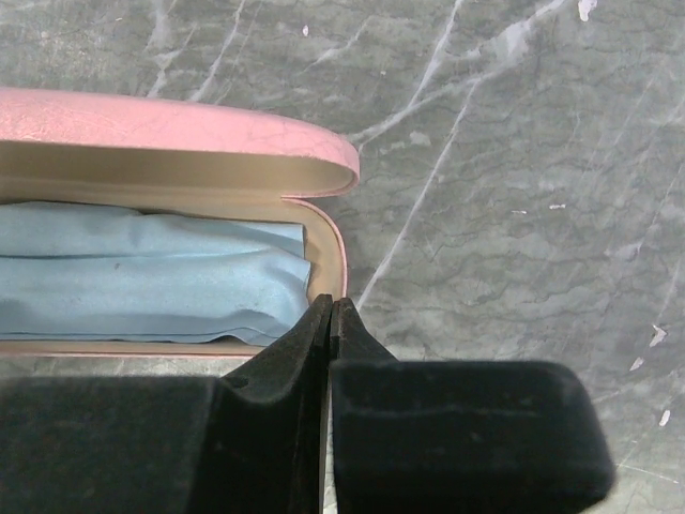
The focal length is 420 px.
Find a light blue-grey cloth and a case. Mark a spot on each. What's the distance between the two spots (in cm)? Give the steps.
Light blue-grey cloth: at (91, 272), depth: about 15.6 cm
Case: at (255, 182), depth: about 15.1 cm
Offset across the image: about 7.1 cm
Depth offset = 15.6 - 15.1 = 0.5 cm
Total distance = sqrt(offset across the image^2 + depth offset^2) = sqrt(7.1^2 + 0.5^2) = 7.1 cm
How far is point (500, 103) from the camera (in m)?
0.174
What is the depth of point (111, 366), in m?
0.175
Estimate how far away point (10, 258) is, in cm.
15.6
